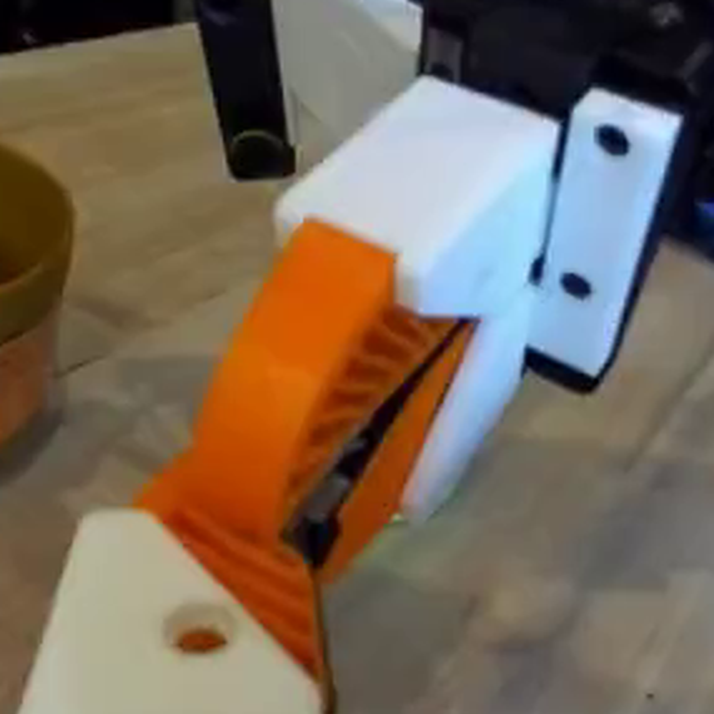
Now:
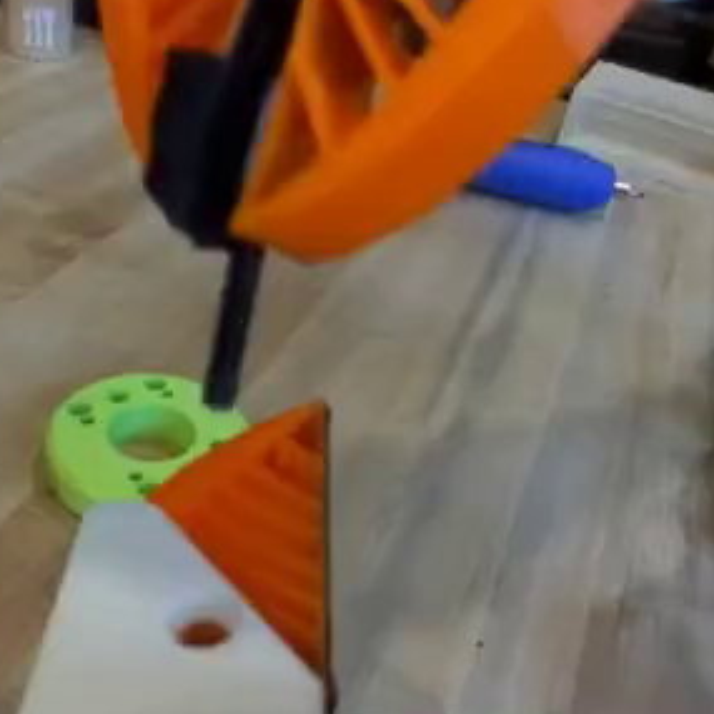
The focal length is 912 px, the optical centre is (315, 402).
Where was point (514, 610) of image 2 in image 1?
[692, 672]
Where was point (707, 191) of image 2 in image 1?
out of view
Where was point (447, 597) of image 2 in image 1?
[624, 642]
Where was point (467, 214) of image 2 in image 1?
[702, 277]
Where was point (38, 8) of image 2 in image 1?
hidden
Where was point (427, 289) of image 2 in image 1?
[648, 342]
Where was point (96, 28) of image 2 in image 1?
hidden
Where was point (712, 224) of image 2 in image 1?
out of view
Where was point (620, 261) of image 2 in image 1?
out of view
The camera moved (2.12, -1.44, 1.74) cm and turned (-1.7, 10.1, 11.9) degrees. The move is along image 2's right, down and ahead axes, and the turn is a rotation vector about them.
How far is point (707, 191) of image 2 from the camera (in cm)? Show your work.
Match in image 1: out of view, so can't triangulate
Depth: about 77.6 cm
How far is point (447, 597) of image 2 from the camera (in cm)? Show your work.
Match in image 1: (624, 642)
Lens distortion: small
Corrected for the turn = (624, 642) rotated by (1.7, -10.1, -11.9) degrees = (490, 554)
Disparity in x = 490 - 447 = 43 px
Pixels from centre = 490 - 315 = 175 px
Depth = (focal length * move right - pixels from centre * move ahead) / disparity = (912 * 2.12 - 175 * 1.74) / 43 = (1933.44 - 304.5) / 43 = 1628.94 / 43 = 37.9 cm
